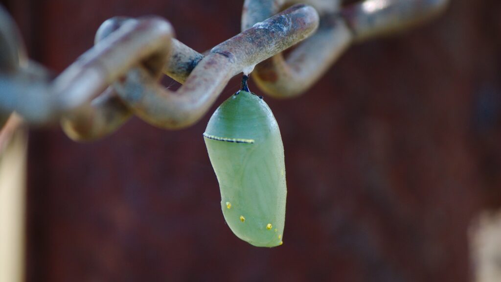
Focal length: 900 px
1. Which sits closer to the camera, the chrysalis at x=248, y=168 or the point at x=41, y=117, in this frame?
the point at x=41, y=117
2. dist the chrysalis at x=248, y=168 to the point at x=234, y=190?
0.5 centimeters
3. How far apart are the point at x=252, y=129 and the point at x=41, y=117 in real space, point to point?
6.2 centimeters
4. Along the viewing direction, how far away is the point at x=234, y=190?
16.2 centimeters
5. Depth check: which is nearer the camera, the point at x=252, y=129 or the point at x=245, y=48?
the point at x=245, y=48
